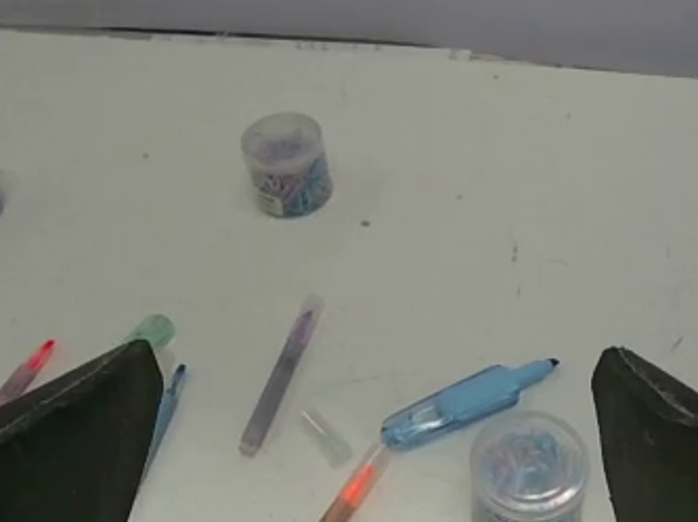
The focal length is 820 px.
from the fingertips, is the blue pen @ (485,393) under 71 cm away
Yes.
